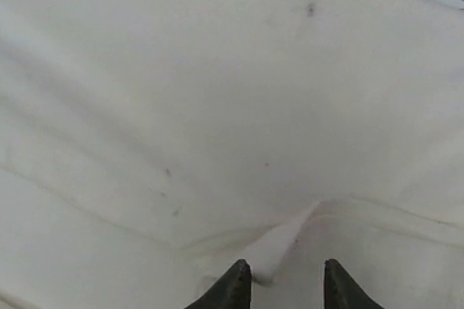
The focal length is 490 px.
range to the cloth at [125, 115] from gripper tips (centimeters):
8.9
